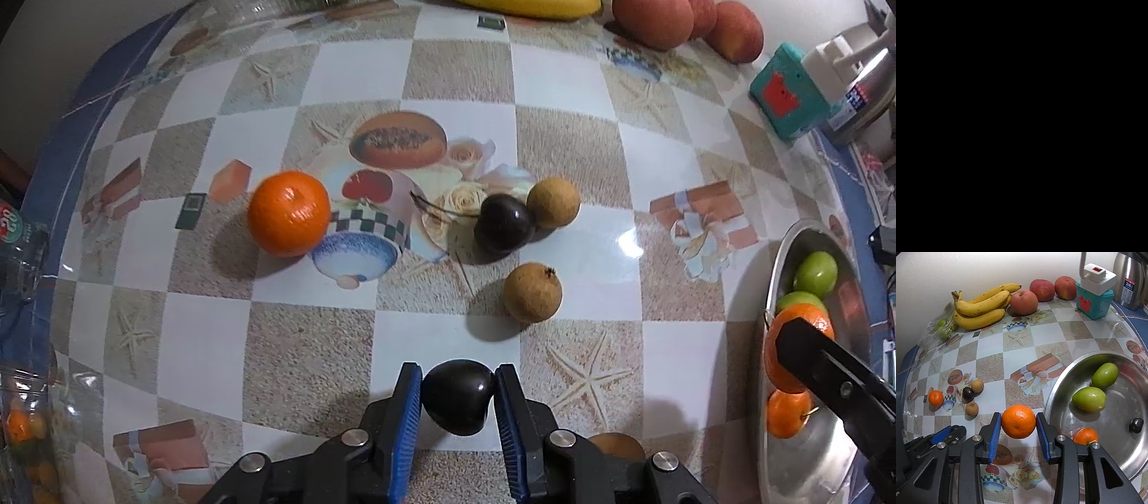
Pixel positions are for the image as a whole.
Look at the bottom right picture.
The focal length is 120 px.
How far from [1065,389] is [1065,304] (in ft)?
0.861

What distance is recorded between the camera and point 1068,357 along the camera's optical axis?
0.212 metres

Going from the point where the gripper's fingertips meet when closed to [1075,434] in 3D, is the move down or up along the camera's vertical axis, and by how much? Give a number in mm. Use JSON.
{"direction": "down", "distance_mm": 43}

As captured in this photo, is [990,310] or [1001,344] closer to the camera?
[1001,344]

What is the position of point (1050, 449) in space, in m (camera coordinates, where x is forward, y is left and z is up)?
(0.067, -0.020, -0.047)

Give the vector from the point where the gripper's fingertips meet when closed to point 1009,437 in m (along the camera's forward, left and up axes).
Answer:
(0.054, 0.017, -0.055)

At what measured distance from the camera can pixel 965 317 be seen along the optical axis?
29.3cm

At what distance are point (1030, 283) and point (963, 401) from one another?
1.301 ft

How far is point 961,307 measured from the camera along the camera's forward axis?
0.267m

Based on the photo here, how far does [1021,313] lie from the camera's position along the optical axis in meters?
0.277

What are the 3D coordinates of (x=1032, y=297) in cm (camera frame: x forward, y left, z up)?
(24.4, -2.8, 19.8)

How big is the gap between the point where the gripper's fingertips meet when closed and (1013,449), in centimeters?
8.7

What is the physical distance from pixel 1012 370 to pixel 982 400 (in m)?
0.080

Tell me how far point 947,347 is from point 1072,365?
0.352 meters

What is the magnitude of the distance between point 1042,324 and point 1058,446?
0.845ft

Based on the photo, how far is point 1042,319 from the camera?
0.265 m

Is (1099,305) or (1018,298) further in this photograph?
(1018,298)

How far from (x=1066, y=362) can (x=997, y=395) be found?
14.3 centimetres

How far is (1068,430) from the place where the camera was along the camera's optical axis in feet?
0.537

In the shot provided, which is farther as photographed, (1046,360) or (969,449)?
(1046,360)

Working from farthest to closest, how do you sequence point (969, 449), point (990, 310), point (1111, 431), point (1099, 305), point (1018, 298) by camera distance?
1. point (990, 310)
2. point (1018, 298)
3. point (1099, 305)
4. point (1111, 431)
5. point (969, 449)

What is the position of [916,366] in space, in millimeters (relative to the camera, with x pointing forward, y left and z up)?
(344, 432, 55)

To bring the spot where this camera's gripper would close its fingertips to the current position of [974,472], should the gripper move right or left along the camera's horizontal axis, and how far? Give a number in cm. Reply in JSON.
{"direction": "left", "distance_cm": 2.0}

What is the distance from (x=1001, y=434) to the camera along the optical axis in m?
0.185

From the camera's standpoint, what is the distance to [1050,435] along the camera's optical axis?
0.080m

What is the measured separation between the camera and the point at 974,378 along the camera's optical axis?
0.243 meters

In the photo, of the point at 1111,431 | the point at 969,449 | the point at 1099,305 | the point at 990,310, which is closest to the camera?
the point at 969,449
